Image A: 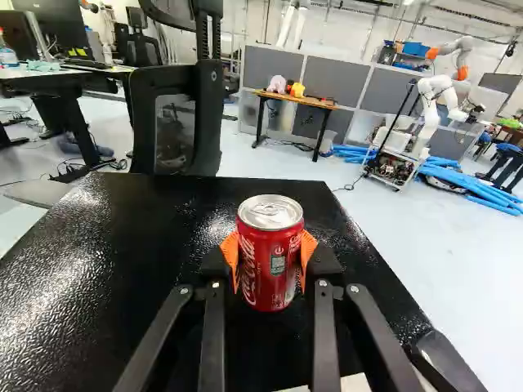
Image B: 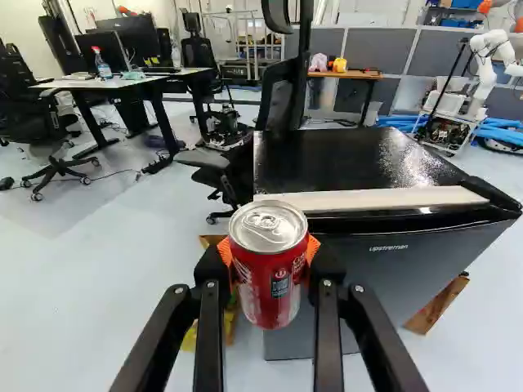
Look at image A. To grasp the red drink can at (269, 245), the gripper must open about 0.046 m.
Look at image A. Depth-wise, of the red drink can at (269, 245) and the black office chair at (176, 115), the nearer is the red drink can.
